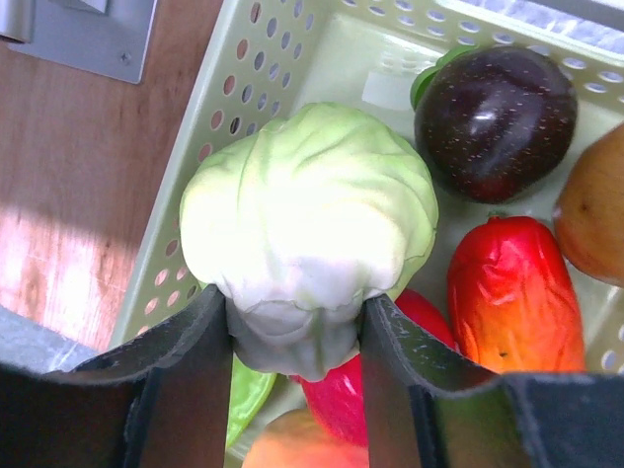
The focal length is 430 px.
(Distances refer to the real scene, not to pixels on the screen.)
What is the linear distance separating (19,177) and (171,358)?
0.898 ft

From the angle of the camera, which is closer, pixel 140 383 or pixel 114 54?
pixel 140 383

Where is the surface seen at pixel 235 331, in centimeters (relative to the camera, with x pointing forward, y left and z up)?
(12.3, 2.2, -2.8)

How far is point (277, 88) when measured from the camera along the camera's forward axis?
0.693 feet

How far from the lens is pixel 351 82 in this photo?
0.741ft

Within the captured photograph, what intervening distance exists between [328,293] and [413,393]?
0.180 ft

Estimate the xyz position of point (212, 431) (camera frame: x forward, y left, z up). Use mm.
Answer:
(102, 24, -48)

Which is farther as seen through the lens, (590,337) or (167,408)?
(590,337)

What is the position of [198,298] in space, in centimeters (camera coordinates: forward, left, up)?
(11.6, 3.1, -1.8)

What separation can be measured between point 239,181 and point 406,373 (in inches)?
2.92

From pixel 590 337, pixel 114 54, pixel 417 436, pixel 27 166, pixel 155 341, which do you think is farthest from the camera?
pixel 27 166

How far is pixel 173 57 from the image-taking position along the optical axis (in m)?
0.25

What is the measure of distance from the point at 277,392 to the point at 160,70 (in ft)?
0.66

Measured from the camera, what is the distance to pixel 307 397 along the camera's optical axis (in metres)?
0.19

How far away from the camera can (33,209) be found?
0.28 meters

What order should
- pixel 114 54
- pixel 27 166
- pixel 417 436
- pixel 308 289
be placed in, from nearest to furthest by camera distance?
pixel 417 436 < pixel 308 289 < pixel 114 54 < pixel 27 166

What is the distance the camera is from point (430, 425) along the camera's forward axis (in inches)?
2.14

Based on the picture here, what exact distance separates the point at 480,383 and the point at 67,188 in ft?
0.93

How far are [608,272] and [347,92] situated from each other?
147 millimetres

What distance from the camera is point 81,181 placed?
0.27m

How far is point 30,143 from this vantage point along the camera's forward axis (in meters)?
0.28

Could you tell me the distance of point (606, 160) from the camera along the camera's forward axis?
0.462 feet

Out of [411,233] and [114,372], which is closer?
[114,372]
